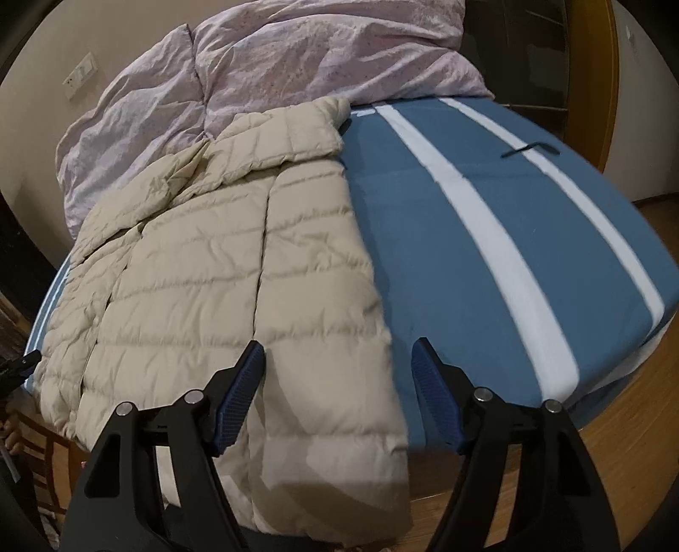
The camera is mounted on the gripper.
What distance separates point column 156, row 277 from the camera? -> 18.2cm
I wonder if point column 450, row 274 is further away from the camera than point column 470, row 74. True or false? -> False
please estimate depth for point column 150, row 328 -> 15.0cm
